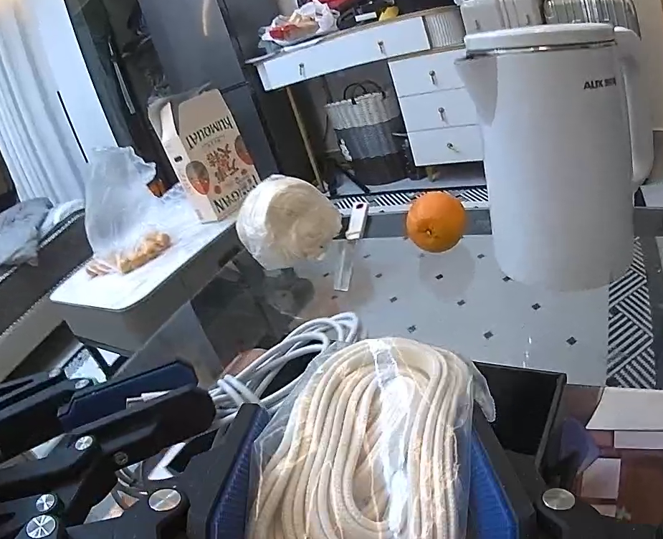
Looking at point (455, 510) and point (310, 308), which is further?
point (310, 308)

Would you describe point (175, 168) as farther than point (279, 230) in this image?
Yes

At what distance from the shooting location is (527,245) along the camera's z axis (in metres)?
0.36

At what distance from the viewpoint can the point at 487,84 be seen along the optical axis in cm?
30.7

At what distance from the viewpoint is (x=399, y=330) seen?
371mm

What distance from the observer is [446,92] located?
161.2 cm

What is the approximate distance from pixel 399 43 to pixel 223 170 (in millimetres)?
944

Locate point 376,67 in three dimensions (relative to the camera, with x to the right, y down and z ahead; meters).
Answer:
(0.198, -0.958, 1.914)

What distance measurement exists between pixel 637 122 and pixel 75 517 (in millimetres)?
497

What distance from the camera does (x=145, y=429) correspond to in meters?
0.13

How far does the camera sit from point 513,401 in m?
0.20

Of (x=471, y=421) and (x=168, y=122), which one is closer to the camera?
(x=471, y=421)

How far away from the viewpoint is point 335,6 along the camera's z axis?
1787mm

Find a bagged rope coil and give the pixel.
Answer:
(369,479)

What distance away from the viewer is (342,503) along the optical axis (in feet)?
0.30

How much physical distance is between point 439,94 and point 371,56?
12.46 inches

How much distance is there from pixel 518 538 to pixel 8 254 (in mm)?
1934

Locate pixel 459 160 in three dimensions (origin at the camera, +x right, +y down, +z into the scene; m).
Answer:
(0.531, -0.463, 1.758)
